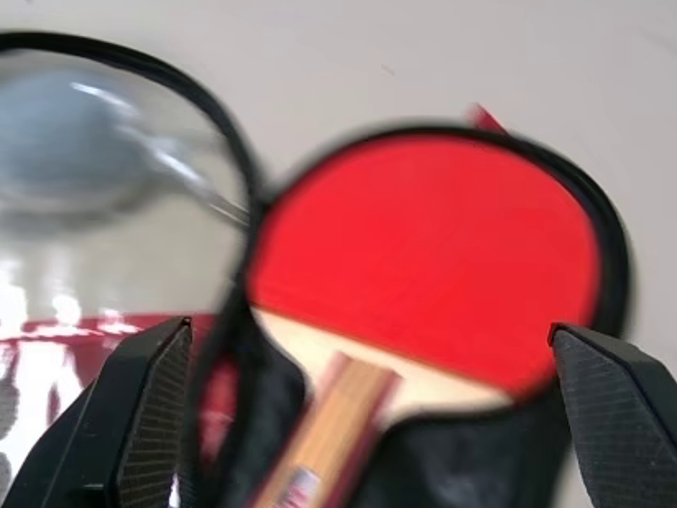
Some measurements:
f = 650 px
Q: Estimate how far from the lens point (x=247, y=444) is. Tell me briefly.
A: In camera coordinates, point (x=247, y=444) has a depth of 0.22 m.
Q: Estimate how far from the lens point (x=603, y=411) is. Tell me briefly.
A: In camera coordinates, point (x=603, y=411) has a depth of 0.11 m.
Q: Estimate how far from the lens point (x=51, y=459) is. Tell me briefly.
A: In camera coordinates, point (x=51, y=459) has a depth of 0.08 m.
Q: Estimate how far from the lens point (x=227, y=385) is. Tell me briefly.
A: In camera coordinates, point (x=227, y=385) has a depth of 0.24 m.
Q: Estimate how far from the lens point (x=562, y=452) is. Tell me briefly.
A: In camera coordinates, point (x=562, y=452) has a depth of 0.22 m.
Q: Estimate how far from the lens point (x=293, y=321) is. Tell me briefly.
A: In camera coordinates, point (x=293, y=321) has a depth of 0.25 m.
